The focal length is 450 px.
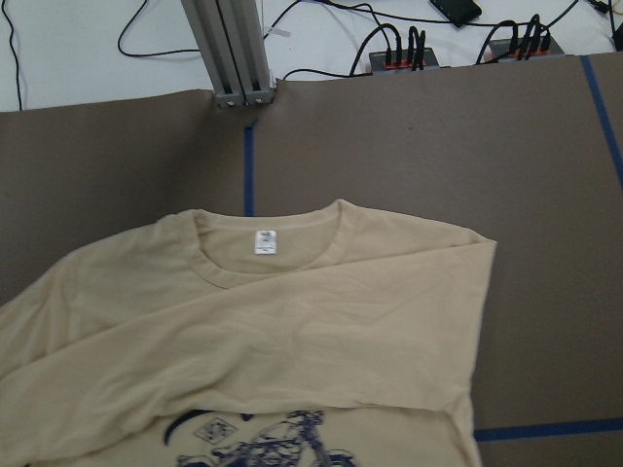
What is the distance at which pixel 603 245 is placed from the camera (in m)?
0.450

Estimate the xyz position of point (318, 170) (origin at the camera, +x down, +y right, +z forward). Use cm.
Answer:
(-6.8, 0.7, 49.7)

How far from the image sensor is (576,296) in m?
0.434

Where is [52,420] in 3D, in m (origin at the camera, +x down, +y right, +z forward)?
(0.176, -0.242, 0.417)

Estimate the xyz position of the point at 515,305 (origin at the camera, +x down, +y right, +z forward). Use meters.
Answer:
(0.071, 0.196, 0.435)

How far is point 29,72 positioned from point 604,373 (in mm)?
857

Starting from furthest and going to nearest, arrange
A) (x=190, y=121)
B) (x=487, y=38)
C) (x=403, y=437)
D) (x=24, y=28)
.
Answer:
(x=24, y=28) > (x=487, y=38) > (x=190, y=121) > (x=403, y=437)

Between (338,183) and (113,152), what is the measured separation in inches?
10.33

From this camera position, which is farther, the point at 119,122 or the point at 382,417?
the point at 119,122

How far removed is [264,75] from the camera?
1.588 feet

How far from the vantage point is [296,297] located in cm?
44.8

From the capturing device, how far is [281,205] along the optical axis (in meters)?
0.485

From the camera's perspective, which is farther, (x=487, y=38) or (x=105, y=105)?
(x=487, y=38)

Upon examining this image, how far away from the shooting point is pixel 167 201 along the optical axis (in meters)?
0.494

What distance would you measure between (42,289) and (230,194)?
216 millimetres

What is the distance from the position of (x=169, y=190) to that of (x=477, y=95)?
0.366 m

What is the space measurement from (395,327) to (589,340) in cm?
17.9

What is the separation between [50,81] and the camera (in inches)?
27.35

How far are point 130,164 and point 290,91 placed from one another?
0.665ft

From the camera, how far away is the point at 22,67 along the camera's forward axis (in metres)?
0.707

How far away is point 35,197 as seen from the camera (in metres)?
0.505

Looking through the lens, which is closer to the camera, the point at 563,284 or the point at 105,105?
the point at 563,284

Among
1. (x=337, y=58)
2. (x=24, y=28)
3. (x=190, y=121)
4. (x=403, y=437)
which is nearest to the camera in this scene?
(x=403, y=437)
